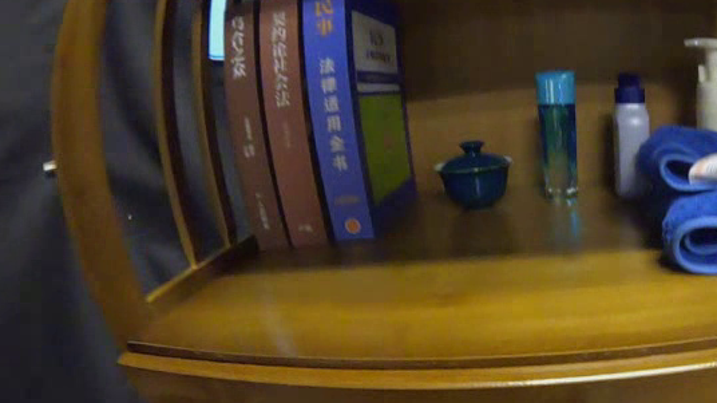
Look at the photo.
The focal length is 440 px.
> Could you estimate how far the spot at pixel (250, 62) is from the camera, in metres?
Somewhere near 0.367 metres.
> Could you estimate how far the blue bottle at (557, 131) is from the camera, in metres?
Somewhere near 0.366 metres.
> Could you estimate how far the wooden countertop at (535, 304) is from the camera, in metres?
Somewhere near 0.196 metres.
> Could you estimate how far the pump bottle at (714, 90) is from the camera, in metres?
Somewhere near 0.303 metres.
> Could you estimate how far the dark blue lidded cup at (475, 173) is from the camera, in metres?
Somewhere near 0.376 metres.
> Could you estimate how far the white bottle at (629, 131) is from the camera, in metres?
Somewhere near 0.338 metres.
